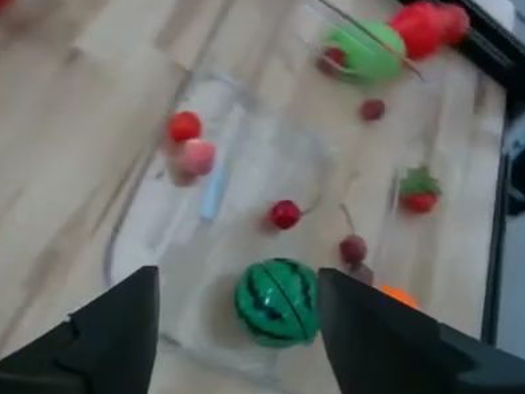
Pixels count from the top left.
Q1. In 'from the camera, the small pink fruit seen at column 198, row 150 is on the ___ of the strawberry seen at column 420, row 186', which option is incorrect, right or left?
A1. right

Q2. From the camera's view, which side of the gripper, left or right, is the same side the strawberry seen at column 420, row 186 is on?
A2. right

